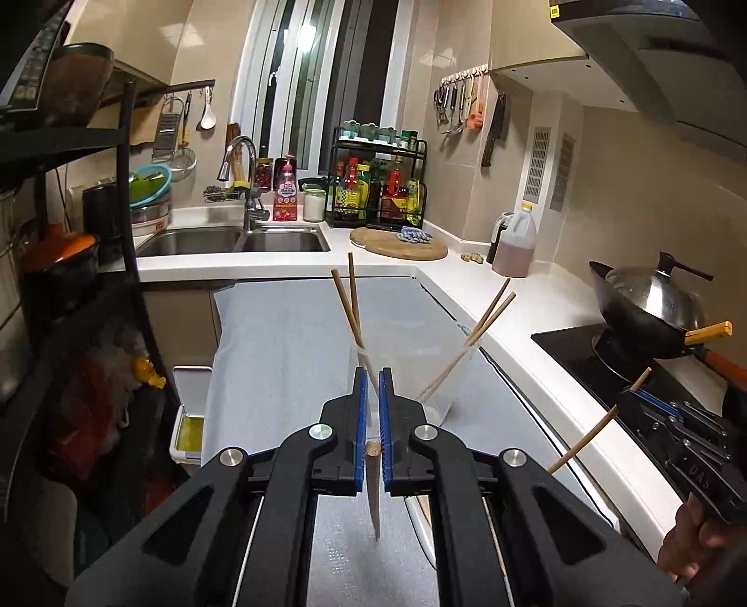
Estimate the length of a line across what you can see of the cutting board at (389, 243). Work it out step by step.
Real size ≈ 33.2 cm
Edges: (350, 238), (447, 252)
Size in the image = √((447 - 350)² + (252 - 238)²) = 98 px
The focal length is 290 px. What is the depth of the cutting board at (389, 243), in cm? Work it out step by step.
Distance = focal length × real size / size in the image = 290 × 33.2 / 98 = 98.2 cm
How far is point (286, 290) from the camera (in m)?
0.688
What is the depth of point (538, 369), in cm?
43.8
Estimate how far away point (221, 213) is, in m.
1.084
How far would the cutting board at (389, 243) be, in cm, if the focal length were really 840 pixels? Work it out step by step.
Distance = focal length × real size / size in the image = 840 × 33.2 / 98 = 284.6 cm
